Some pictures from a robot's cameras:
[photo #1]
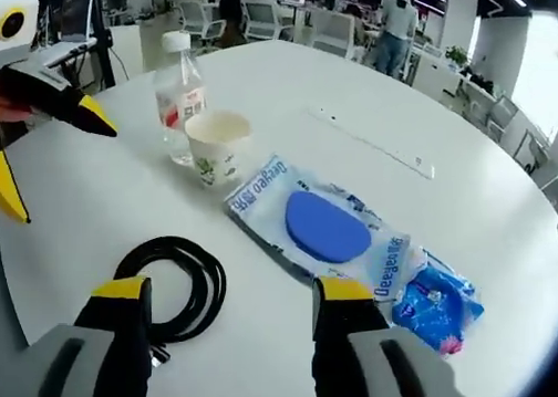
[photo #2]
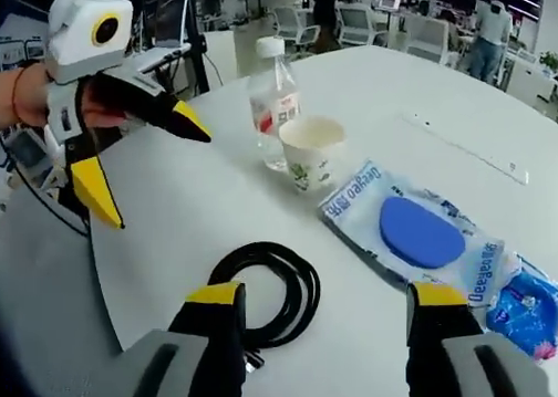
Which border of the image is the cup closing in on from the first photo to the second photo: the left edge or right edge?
right edge
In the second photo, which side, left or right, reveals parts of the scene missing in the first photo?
left
